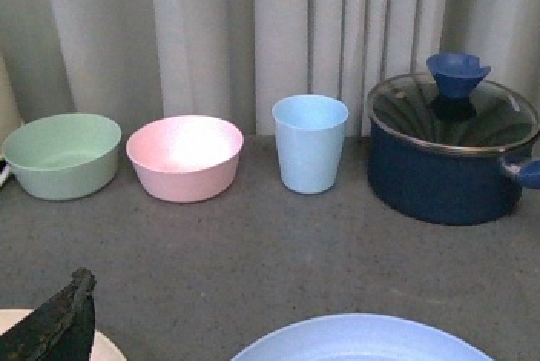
**Question:** After the dark blue saucepan and the light blue cup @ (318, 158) trade places, the light blue cup ends up on which side of where it started in the image, left or right?
**Answer:** Right

**Question:** In standard pixel coordinates, does the light blue cup have a smaller x-coordinate than the dark blue saucepan?
**Answer:** Yes

**Question:** Which way, left or right, should you tell someone standing behind the camera and facing the same way to turn so the pink bowl @ (186, 155) is straight ahead?
**Answer:** Left

